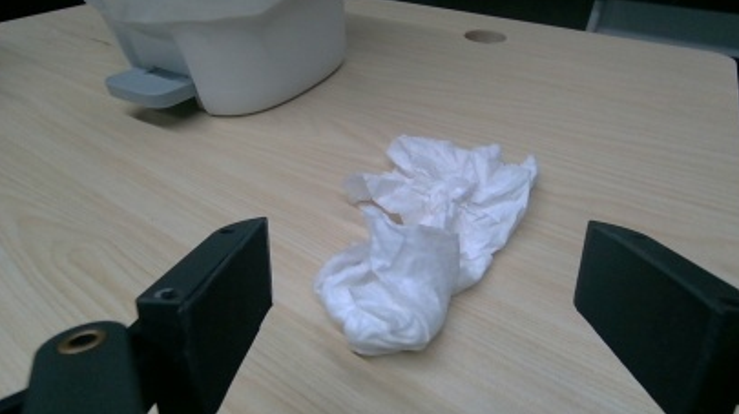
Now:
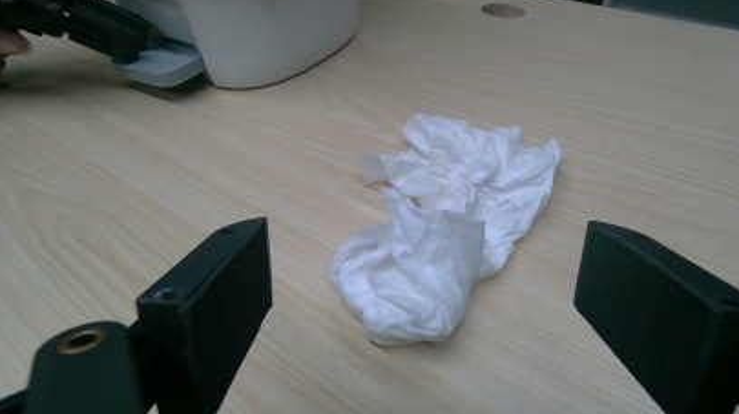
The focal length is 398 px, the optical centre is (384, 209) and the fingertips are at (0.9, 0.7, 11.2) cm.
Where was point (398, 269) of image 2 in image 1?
[378, 282]
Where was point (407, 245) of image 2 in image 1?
[385, 259]
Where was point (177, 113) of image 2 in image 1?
[172, 140]
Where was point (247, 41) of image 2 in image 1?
[237, 69]
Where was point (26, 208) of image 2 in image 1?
[23, 234]
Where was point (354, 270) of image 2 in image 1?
[337, 284]
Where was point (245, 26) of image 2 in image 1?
[235, 55]
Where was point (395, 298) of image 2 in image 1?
[374, 308]
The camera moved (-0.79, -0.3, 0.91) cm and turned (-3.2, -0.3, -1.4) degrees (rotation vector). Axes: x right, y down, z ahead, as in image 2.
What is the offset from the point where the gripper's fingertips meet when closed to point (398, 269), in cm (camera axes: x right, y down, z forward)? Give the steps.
Same point in image 1: (378, 282)
Lens distortion: small
Without the rotation = (378, 282) rotated by (3.2, 0.3, 1.4) degrees = (379, 259)
Shift in x = 379 - 398 = -19 px
Pixels from centre = 379 - 384 = -5 px
Depth = (focal length · move right - pixels from centre · move ahead) / shift = (398 · (-0.79) - (-5) · 0.91) / (-19) = (-314.42 - (-4.55)) / (-19) = -309.87 / (-19) = 16.3 cm
Right of the camera = (x - centre x) · depth / focal length = (398 - 384) · 16.3 / 398 = 0.6 cm
Down from the camera = (y - centre y) · depth / focal length = (269 - 209) · 16.3 / 398 = 2.5 cm
Offset = (right, down, depth) - fingertips = (0.6, 2.5, 16.3) - (0.9, 0.7, 11.2) = (-0.3, 1.8, 5.1) cm
If I closed now, would that point be between the fingertips? no
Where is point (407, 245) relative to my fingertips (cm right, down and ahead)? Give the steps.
Same point in image 1: (385, 259)
Lens distortion: small
Without the rotation = (385, 259) rotated by (3.2, 0.3, 1.4) degrees = (386, 237)
Shift in x = 386 - 407 = -21 px
Pixels from centre = 386 - 384 = 2 px
Depth = (focal length · move right - pixels from centre · move ahead) / shift = (398 · (-0.79) - 2 · 0.91) / (-21) = (-314.42 - 1.82) / (-21) = -316.24 / (-21) = 15.1 cm
Right of the camera = (x - centre x) · depth / focal length = (407 - 384) · 15.1 / 398 = 0.9 cm
Down from the camera = (y - centre y) · depth / focal length = (245 - 209) · 15.1 / 398 = 1.4 cm
Offset = (right, down, depth) - fingertips = (0.9, 1.4, 15.1) - (0.9, 0.7, 11.2) = (0.0, 0.7, 3.9) cm
If I closed now, would that point be between the fingertips? no
